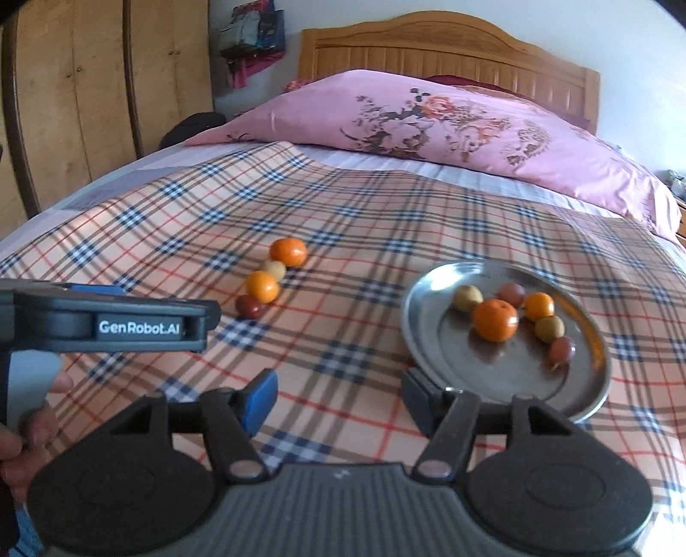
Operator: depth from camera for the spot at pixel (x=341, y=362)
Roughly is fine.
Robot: roughly 261 mm
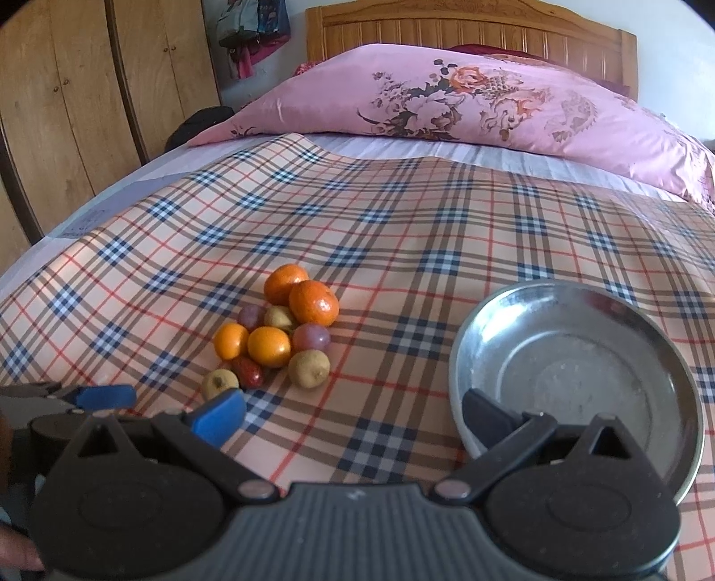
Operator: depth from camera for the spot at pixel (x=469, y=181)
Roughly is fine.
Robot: roughly 457 mm
